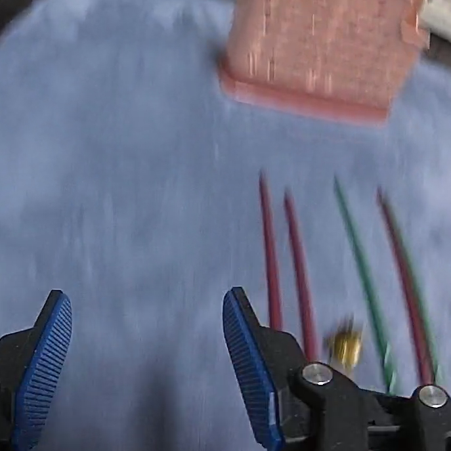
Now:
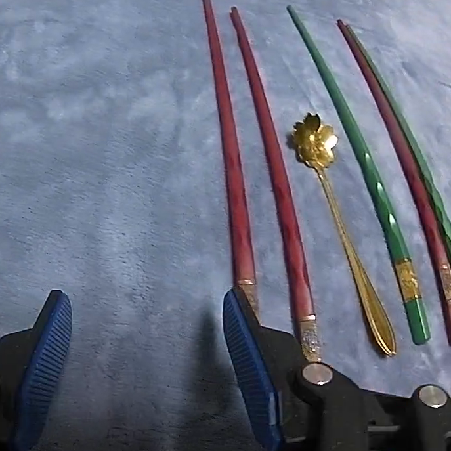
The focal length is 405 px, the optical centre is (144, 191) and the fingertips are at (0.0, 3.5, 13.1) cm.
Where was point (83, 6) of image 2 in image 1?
[148, 186]
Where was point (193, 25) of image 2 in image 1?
[251, 215]
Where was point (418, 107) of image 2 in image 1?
[437, 281]
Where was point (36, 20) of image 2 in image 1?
[104, 200]
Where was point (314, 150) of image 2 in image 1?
[345, 355]
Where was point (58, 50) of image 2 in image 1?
[128, 243]
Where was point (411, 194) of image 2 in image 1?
[419, 377]
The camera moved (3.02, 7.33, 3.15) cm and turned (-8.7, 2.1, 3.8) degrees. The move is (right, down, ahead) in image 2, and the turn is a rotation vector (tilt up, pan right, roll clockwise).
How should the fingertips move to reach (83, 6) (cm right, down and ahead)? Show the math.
Same point in image 1: (148, 186)
Lens distortion: too large to triangulate
Estimated depth ~ 23.7 cm
Right of the camera ~ -3.9 cm
Down from the camera ~ -11.8 cm
From the fingertips = (right, down, depth) - fingertips = (-3.9, -11.8, 23.7) - (0.0, 3.5, 13.1) = (-3.9, -15.3, 10.6) cm
Between the fingers? no
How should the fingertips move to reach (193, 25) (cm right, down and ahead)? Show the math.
Same point in image 1: (251, 215)
Lens distortion: too large to triangulate
Estimated depth ~ 23.6 cm
Right of the camera ~ 3.1 cm
Down from the camera ~ -10.4 cm
From the fingertips = (right, down, depth) - fingertips = (3.1, -10.4, 23.6) - (0.0, 3.5, 13.1) = (3.1, -13.9, 10.5) cm
Between the fingers? no
